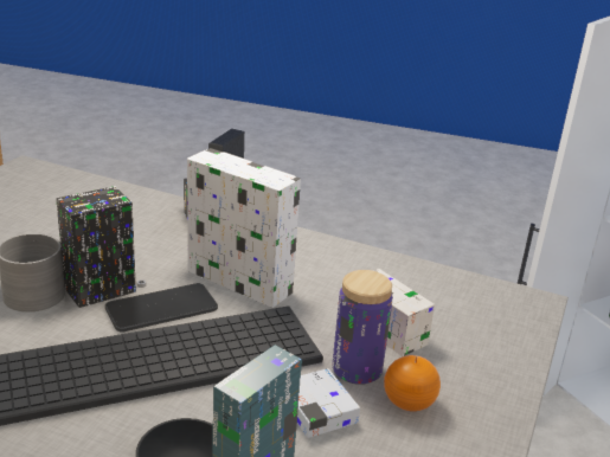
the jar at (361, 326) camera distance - 102 cm.
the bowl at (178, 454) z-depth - 93 cm.
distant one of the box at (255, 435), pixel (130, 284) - Pixel (130, 284).
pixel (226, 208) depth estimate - 119 cm.
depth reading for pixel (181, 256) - 133 cm.
